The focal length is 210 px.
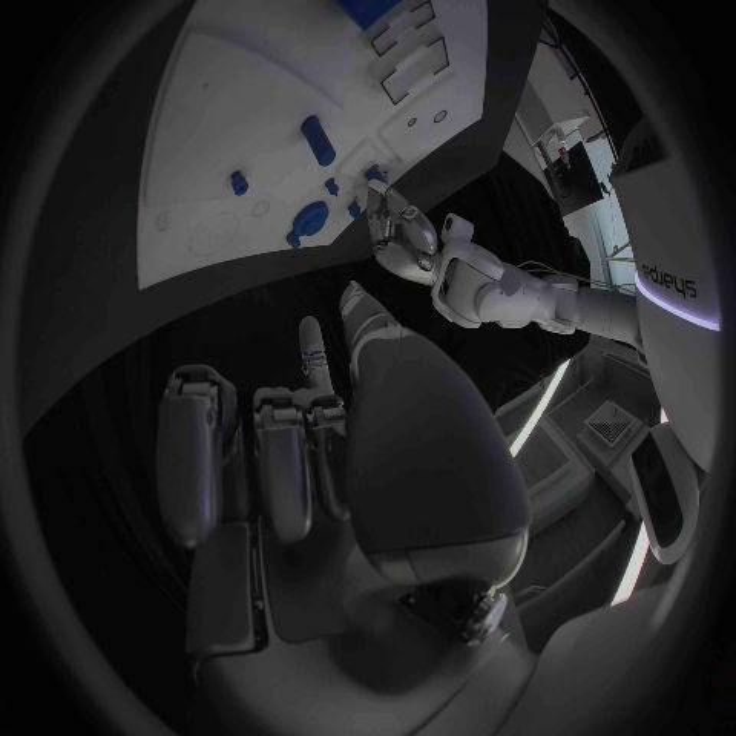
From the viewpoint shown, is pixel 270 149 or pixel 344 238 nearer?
pixel 270 149

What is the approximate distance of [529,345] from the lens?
3.485 feet

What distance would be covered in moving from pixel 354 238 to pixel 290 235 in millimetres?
286

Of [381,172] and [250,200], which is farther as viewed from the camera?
[381,172]

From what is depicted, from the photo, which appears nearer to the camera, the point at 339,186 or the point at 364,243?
the point at 339,186

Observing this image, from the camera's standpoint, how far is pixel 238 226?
20.7 centimetres

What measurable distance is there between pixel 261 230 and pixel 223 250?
59 millimetres

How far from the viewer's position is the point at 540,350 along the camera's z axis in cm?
106.0

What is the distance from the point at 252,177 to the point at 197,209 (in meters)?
0.062

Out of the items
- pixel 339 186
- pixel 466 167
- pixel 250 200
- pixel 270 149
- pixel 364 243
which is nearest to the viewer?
pixel 270 149

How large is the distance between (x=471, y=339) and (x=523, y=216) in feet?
2.530

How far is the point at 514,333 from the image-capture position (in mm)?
1060

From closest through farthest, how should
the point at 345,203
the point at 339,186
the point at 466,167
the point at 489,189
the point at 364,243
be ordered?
the point at 339,186 < the point at 345,203 < the point at 466,167 < the point at 364,243 < the point at 489,189

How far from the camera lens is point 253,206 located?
19.7 centimetres

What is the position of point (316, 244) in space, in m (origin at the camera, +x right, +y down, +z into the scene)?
(-0.104, -0.221, 0.424)

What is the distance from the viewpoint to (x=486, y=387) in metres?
1.158

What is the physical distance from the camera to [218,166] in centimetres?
10.9

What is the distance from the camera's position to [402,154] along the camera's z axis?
0.254m

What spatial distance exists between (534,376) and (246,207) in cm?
159.3

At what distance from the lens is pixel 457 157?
1.137ft

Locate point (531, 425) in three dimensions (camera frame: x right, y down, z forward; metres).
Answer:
(1.409, 0.390, 1.367)

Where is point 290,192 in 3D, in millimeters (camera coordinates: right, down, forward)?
(-93, -180, 219)

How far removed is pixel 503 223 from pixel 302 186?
128.9cm
